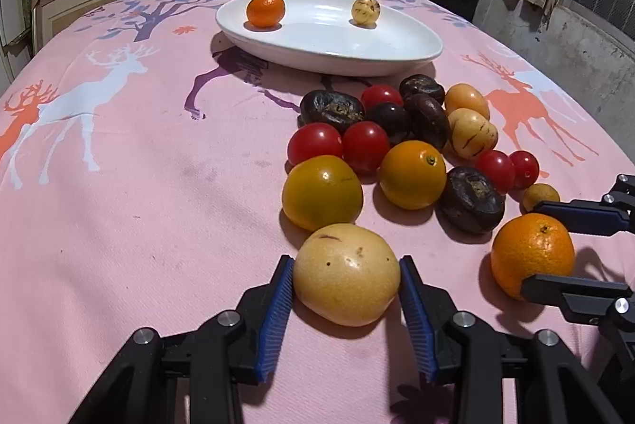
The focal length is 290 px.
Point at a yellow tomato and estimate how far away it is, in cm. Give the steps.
Pixel: (321, 193)
Endpoints: (282, 201), (360, 183)
Size in the image = sqrt((360 - 282)^2 + (201 - 183)^2) = 80 px
Actual size ≈ 3.7 cm
Depth = focal length * actual size / size in the image = 290 * 3.7 / 80 = 13.4 cm
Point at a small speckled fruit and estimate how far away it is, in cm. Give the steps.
Pixel: (345, 266)
Endpoints: (302, 246), (391, 301)
Size in the image = sqrt((391 - 302)^2 + (301 - 246)^2) = 105 px
Actual size ≈ 4.0 cm
Depth = focal length * actual size / size in the image = 290 * 4.0 / 105 = 11.0 cm
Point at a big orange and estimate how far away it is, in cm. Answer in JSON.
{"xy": [532, 244], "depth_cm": 11.5}
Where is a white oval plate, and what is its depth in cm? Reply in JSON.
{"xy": [316, 36], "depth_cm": 30.2}
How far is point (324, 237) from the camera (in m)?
0.110
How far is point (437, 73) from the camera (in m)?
0.307
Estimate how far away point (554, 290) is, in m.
0.097
